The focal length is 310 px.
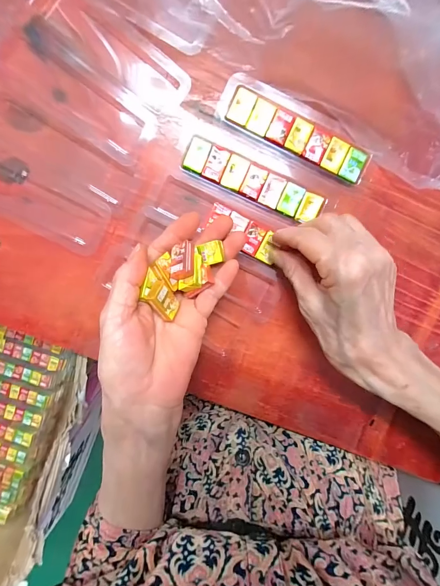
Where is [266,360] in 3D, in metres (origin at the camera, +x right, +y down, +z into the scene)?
(0.042, 0.062, 0.279)

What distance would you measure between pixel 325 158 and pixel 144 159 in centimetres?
14.9

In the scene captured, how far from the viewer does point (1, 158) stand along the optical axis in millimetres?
255

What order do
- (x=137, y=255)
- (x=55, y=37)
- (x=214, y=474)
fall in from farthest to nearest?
(x=214, y=474) → (x=55, y=37) → (x=137, y=255)

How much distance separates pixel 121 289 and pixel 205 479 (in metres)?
0.217

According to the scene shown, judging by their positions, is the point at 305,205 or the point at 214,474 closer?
the point at 305,205

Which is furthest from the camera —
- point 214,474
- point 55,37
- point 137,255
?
point 214,474

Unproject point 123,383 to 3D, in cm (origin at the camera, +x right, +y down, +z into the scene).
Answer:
(-6.0, 5.6, 18.9)

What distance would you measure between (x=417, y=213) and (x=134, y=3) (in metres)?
0.286

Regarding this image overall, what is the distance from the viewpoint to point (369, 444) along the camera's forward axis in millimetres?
290

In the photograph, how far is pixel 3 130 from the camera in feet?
0.829

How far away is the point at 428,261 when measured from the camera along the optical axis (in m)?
0.273

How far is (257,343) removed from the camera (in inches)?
10.88

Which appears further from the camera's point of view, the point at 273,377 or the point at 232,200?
the point at 273,377

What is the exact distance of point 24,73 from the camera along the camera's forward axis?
9.77 inches

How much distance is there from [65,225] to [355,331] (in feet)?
0.799

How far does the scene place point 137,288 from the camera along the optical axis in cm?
20.6

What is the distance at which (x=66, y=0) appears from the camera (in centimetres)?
23.8

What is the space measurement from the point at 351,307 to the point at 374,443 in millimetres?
177

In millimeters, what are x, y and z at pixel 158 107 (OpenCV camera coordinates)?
(-49, -150, 247)

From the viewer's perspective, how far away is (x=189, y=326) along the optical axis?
222mm

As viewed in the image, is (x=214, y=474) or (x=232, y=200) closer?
(x=232, y=200)

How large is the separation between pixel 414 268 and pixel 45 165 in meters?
0.332
